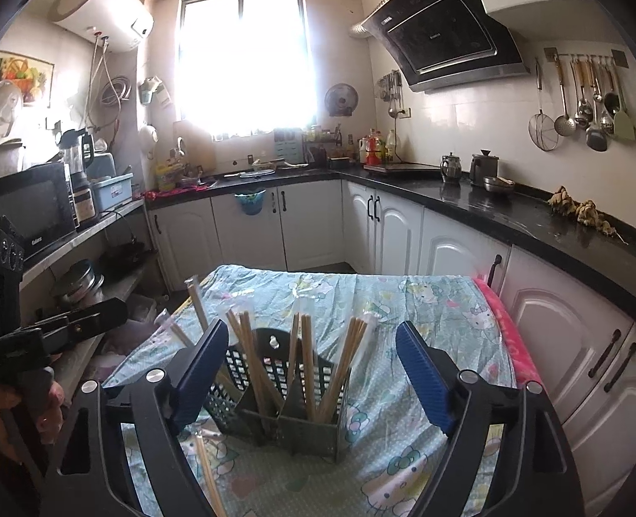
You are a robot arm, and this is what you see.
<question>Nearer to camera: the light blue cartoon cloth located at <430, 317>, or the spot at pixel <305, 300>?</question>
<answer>The light blue cartoon cloth located at <430, 317></answer>
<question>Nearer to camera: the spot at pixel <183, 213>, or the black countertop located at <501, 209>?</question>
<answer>The black countertop located at <501, 209></answer>
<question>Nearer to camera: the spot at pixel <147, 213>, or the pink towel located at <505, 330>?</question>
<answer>The pink towel located at <505, 330></answer>
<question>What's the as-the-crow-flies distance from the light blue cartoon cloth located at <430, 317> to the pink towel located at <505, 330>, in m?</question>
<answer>0.173 meters</answer>
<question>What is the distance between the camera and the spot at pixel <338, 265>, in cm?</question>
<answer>177.4 centimeters</answer>
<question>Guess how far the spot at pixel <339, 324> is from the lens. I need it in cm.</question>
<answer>49.6 centimeters</answer>
